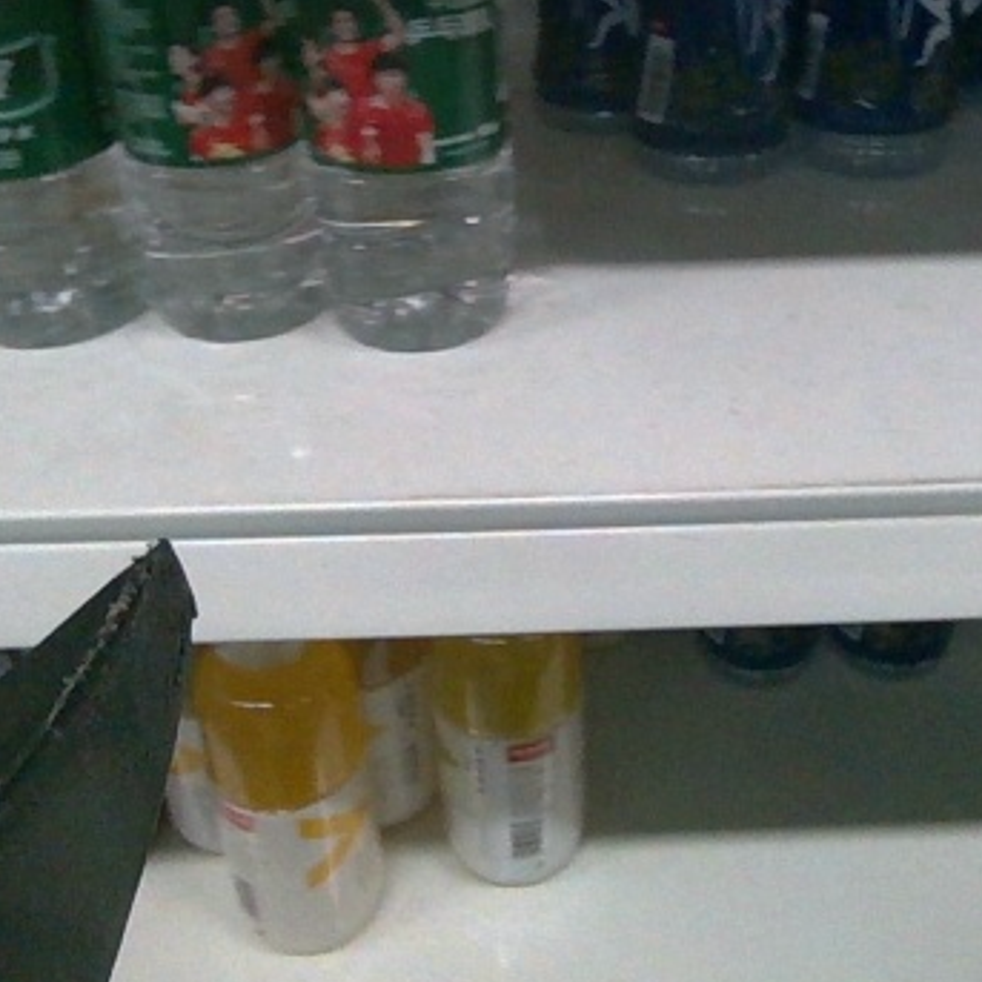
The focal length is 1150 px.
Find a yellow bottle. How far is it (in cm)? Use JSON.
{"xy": [279, 702], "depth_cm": 43.8}
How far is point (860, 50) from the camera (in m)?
0.47
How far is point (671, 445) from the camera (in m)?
0.33
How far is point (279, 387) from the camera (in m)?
0.36
